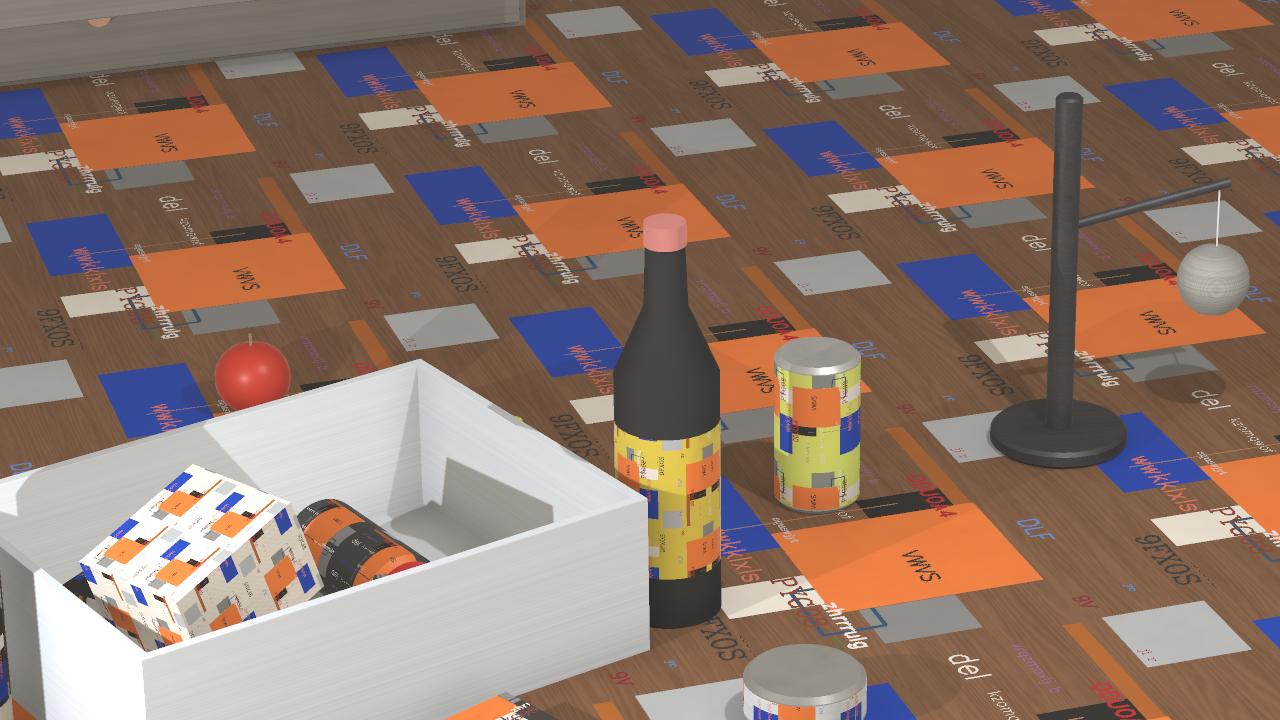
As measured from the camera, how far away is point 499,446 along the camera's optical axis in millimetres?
2887

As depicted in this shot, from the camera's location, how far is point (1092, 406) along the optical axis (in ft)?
10.26

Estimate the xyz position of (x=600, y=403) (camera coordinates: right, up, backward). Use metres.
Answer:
(-0.032, -0.035, -3.179)

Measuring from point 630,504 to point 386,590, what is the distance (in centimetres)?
20.0

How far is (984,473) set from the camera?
3.05 meters

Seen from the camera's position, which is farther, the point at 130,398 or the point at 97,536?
the point at 130,398

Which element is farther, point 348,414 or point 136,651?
point 348,414

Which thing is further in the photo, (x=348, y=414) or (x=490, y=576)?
(x=348, y=414)

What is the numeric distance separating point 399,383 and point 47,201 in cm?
75.7

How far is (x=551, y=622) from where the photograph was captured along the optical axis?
8.962ft

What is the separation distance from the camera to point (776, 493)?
3003mm

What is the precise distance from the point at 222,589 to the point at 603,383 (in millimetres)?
674

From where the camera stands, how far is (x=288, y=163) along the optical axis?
3682mm

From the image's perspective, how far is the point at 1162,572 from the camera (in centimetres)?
289.3

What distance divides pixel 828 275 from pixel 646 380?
2.269ft

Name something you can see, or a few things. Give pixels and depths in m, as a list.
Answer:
- ball (1213, 279): 3.037 m
- can (804, 685): 2.671 m

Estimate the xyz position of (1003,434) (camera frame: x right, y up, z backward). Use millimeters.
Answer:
(286, -59, -3082)

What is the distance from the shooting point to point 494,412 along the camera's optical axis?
2.88m
